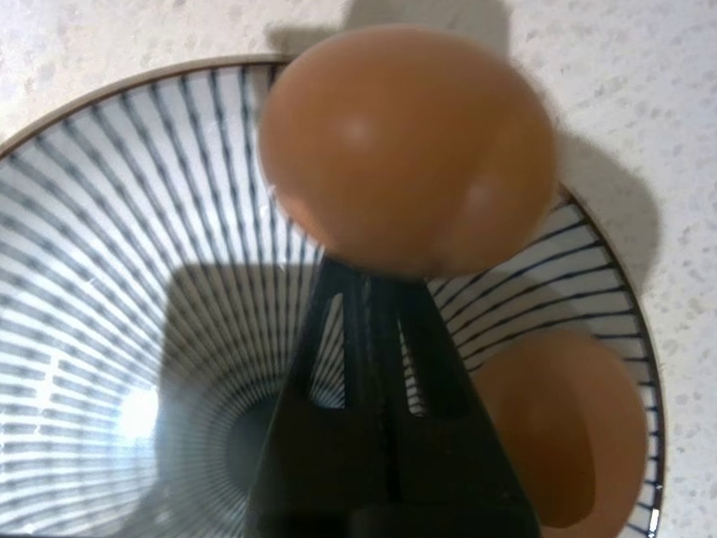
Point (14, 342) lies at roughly 12.3 cm from the camera.
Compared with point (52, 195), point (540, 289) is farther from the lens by 2.3 cm.
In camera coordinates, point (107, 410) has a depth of 13.4 cm.
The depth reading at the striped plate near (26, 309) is 12.3 cm.
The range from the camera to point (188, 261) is 13.4 cm.
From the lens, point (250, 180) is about 13.0 cm away.
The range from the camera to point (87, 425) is 13.3 cm.
